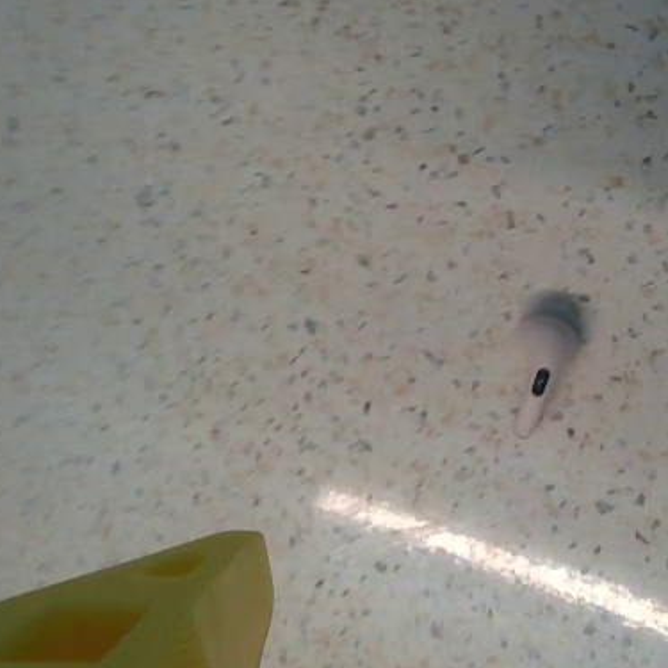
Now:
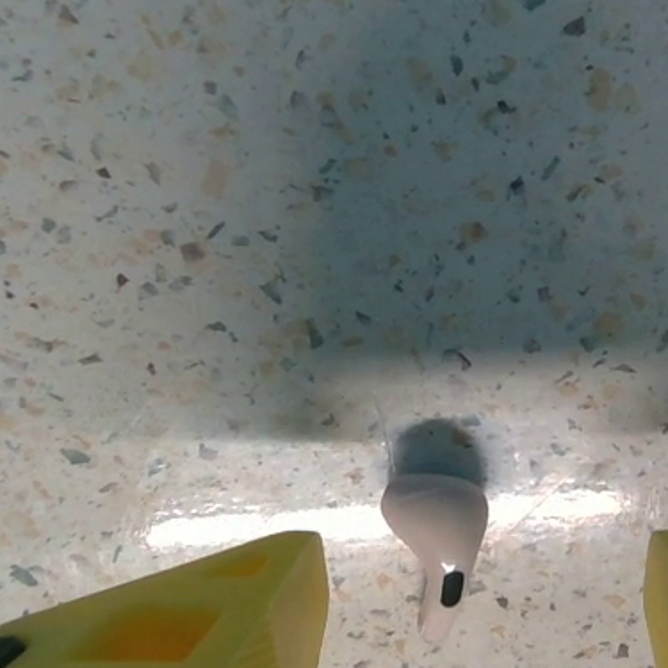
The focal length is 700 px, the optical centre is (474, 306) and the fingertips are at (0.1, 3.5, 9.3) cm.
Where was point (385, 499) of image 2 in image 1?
[517, 330]
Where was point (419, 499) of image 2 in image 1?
[537, 324]
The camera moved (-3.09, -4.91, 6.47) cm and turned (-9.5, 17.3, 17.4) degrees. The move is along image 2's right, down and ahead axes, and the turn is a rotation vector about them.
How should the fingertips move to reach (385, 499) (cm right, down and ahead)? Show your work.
In image 1: (517, 330)
Lens distortion: small
With the camera's turn undone = (517, 330) rotated by (9.5, -17.3, -17.4) degrees = (292, 232)
Shift in y = 232 - 499 = -267 px
Pixels from centre = 232 - 306 = -74 px
Depth = (focal length * move down - pixels from centre * move ahead) / shift = (700 * (-4.91) - (-74) * 6.47) / (-267) = (-3437 - (-478.78)) / (-267) = -2958.22 / (-267) = 11.1 cm
Right of the camera = (x - centre x) * depth / focal length = (385 - 474) * 11.1 / 700 = -1.4 cm
Down from the camera = (y - centre y) * depth / focal length = (499 - 306) * 11.1 / 700 = 3.1 cm
From the fingertips = (right, down, depth) - fingertips = (-1.4, 3.1, 11.1) - (0.1, 3.5, 9.3) = (-1.5, -0.4, 1.8) cm
Between the fingers? no
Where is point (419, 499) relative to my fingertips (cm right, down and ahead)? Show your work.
In image 1: (537, 324)
Lens distortion: small
With the camera's turn undone = (537, 324) rotated by (9.5, -17.3, -17.4) degrees = (310, 220)
Shift in y = 220 - 499 = -279 px
Pixels from centre = 220 - 306 = -86 px
Depth = (focal length * move down - pixels from centre * move ahead) / shift = (700 * (-4.91) - (-86) * 6.47) / (-279) = (-3437 - (-556.42)) / (-279) = -2880.58 / (-279) = 10.3 cm
Right of the camera = (x - centre x) * depth / focal length = (419 - 474) * 10.3 / 700 = -0.8 cm
Down from the camera = (y - centre y) * depth / focal length = (499 - 306) * 10.3 / 700 = 2.8 cm
From the fingertips = (right, down, depth) - fingertips = (-0.8, 2.8, 10.3) - (0.1, 3.5, 9.3) = (-0.9, -0.7, 1.0) cm
Between the fingers? maybe
